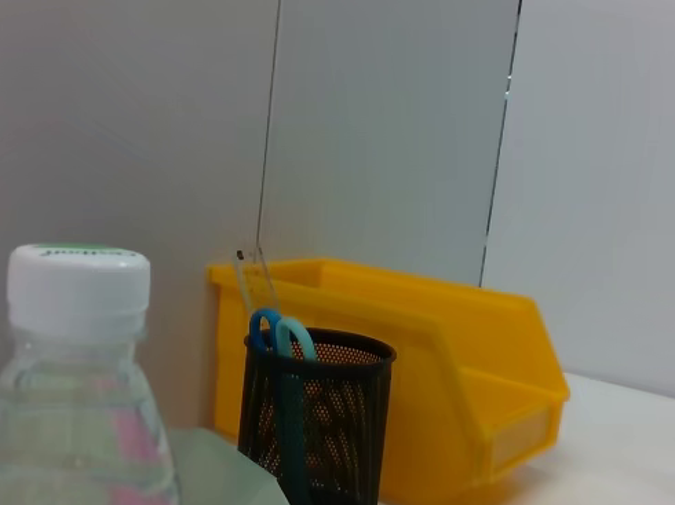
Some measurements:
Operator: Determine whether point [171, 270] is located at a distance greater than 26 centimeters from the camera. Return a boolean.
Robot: True
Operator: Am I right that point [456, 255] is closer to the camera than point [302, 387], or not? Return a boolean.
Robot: False
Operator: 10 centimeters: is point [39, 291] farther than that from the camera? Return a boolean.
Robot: True
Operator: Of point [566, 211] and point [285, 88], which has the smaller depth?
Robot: Point [285, 88].
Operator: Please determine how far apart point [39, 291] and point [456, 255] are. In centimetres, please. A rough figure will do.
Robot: 74 centimeters.
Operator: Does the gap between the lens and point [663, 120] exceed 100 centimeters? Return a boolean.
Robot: False
